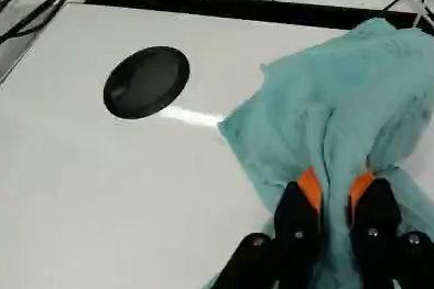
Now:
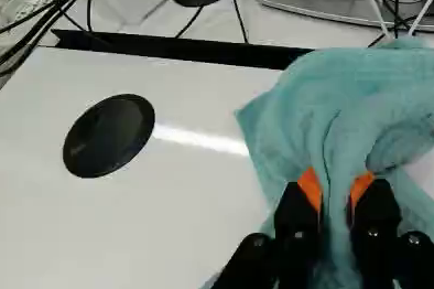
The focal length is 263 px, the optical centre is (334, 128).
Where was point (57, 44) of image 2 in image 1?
[86, 1]
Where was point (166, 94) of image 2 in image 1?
[199, 46]
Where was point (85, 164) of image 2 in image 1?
[124, 107]
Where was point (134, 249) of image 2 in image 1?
[179, 179]
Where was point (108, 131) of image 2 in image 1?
[146, 79]
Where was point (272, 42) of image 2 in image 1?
out of view
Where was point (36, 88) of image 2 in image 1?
[71, 41]
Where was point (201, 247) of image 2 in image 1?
[240, 177]
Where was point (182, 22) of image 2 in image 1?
out of view
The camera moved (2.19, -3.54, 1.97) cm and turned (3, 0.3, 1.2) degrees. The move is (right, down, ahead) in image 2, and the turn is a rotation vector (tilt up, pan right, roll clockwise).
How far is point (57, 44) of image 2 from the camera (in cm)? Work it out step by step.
Same point in image 1: (86, 1)
Lens distortion: too large to triangulate
Depth: about 34.4 cm
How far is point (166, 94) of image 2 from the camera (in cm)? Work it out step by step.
Same point in image 1: (199, 46)
Lens distortion: small
With the camera's turn undone = (199, 46) rotated by (-3, -0.3, -1.2) degrees = (198, 63)
Shift in x = 198 - 166 = 32 px
Pixels from centre = 198 - 334 = -136 px
Depth = (focal length * move right - pixels from centre * move ahead) / shift = (263 * 2.19 - (-136) * 1.97) / 32 = (575.97 - (-267.92)) / 32 = 843.89 / 32 = 26.4 cm
